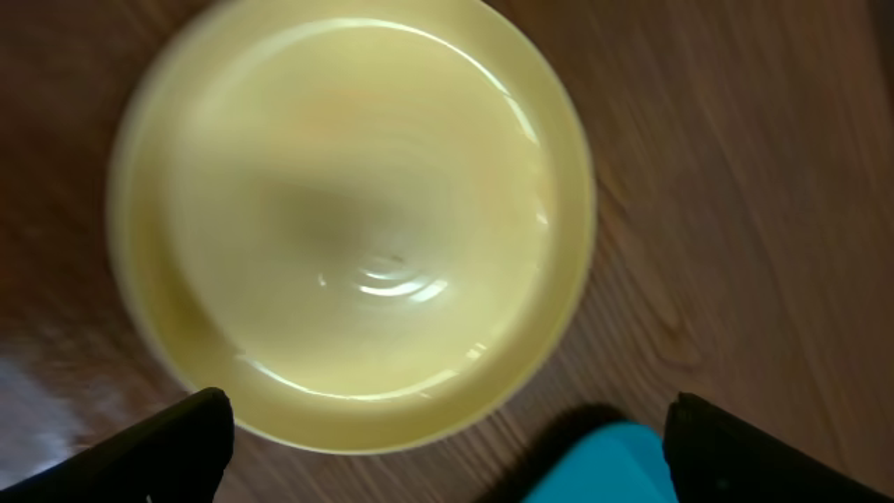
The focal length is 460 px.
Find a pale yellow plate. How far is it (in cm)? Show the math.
Pixel: (355, 210)
Edge pixels: (108, 227), (594, 227)
Size in pixels = 594 - 108 = 486 px
Real size: about 21.3 cm
Distance = focal length * real size / size in pixels = 460 * 21.3 / 486 = 20.2 cm
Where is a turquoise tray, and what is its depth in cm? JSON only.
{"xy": [601, 468], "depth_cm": 26.9}
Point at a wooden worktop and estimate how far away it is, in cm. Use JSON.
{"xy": [756, 166], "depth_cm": 29.8}
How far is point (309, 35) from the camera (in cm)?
18.1
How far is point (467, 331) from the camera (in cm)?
22.2
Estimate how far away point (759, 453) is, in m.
0.069
